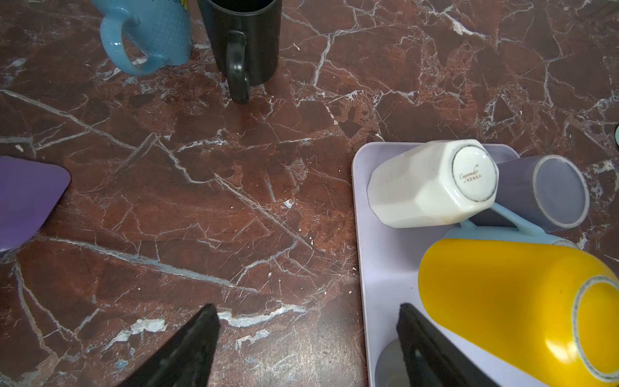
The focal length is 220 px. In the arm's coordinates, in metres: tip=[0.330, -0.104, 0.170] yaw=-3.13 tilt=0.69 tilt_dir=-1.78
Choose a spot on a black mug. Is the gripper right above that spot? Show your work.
Black mug: pixel (241, 23)
Going straight down, the gripper lands at: (280, 269)
Offset right in the picture: about -0.045 m
Offset up in the picture: about 0.206 m
Picture right, in the arm's axes = (cos(yaw), sin(yaw)) = (cos(-3.13), sin(-3.13)) = (-1.000, -0.012)
Picture up, in the arm's axes = (-sin(yaw), cos(yaw)) = (0.012, -1.000)
Move = offset right * picture right + offset up * picture up = -0.045 * (-1.000, -0.012) + 0.206 * (0.012, -1.000) = (0.047, -0.205) m
Goal = tip + move = (0.330, -0.104) + (0.047, -0.205) = (0.377, -0.309) m
Distance to move = sqrt(0.047^2 + (-0.205)^2) = 0.210 m
Lined up (within 0.02 m)? 0.210 >= 0.02, so no
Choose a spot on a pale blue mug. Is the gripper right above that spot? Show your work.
Pale blue mug: pixel (153, 23)
Going straight down, the gripper lands at: (280, 269)
Offset right in the picture: about -0.124 m
Offset up in the picture: about 0.211 m
Picture right, in the arm's axes = (cos(yaw), sin(yaw)) = (cos(-3.13), sin(-3.13)) = (-1.000, -0.012)
Picture up, in the arm's axes = (-sin(yaw), cos(yaw)) = (0.012, -1.000)
Move = offset right * picture right + offset up * picture up = -0.124 * (-1.000, -0.012) + 0.211 * (0.012, -1.000) = (0.127, -0.210) m
Goal = tip + move = (0.330, -0.104) + (0.127, -0.210) = (0.457, -0.314) m
Distance to move = sqrt(0.127^2 + (-0.210)^2) = 0.245 m
Lined up (within 0.02 m)? 0.245 >= 0.02, so no
